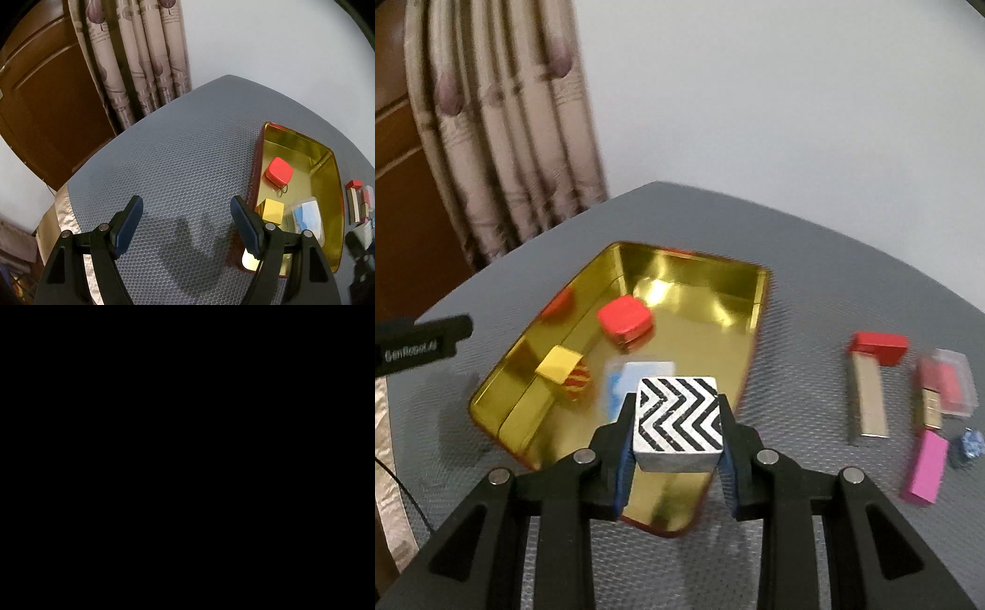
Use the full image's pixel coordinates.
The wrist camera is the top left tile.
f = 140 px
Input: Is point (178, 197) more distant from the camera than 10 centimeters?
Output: Yep
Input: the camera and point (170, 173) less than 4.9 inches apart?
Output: Nope
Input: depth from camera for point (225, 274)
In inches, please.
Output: 5.0 inches
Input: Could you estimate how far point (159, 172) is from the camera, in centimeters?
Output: 21.4 centimeters
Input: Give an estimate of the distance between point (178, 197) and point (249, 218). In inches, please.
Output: 4.9 inches
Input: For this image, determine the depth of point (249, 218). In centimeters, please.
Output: 7.8 centimeters
